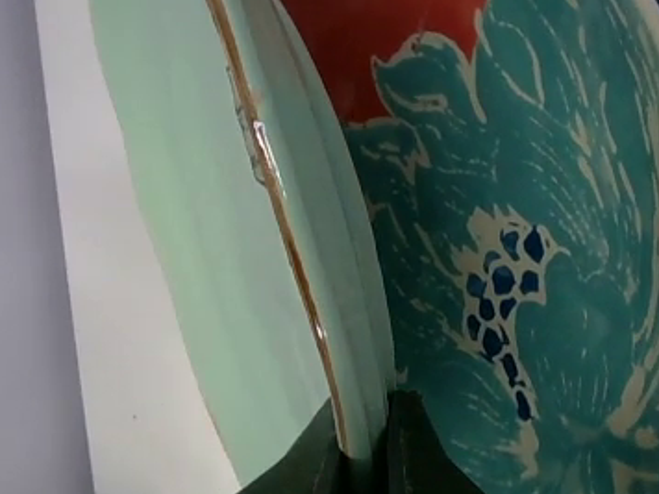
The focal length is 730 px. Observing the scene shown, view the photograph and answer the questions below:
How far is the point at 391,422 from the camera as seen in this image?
0.404 feet

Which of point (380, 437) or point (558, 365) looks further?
point (558, 365)

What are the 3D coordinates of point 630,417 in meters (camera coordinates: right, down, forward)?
(0.062, 0.035, 0.143)

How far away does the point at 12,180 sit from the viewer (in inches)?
22.84

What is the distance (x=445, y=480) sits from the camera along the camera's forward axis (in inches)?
3.70

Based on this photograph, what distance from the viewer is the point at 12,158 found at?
0.578 meters

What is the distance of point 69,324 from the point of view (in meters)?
0.622

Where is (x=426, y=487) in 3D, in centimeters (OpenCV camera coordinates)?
(1.3, 3.1, 9.2)

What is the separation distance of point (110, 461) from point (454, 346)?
1.599ft

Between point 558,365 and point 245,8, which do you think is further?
point 558,365

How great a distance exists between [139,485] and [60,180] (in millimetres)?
242

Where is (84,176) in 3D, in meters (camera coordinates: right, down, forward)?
(-0.173, -0.049, 0.546)

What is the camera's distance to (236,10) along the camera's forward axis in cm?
12.1

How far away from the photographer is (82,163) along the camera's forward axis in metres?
0.546

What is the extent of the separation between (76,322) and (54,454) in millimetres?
119

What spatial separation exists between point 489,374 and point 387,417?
64mm

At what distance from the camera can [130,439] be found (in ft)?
1.831

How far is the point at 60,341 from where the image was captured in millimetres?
620

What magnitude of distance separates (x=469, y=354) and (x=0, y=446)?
0.533 meters

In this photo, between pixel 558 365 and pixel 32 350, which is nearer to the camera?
pixel 558 365

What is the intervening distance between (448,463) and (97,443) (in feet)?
1.910

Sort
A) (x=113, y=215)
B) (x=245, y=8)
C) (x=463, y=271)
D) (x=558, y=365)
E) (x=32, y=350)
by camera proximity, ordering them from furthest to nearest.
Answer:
1. (x=32, y=350)
2. (x=113, y=215)
3. (x=463, y=271)
4. (x=558, y=365)
5. (x=245, y=8)

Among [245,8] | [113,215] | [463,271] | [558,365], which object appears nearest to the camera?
[245,8]
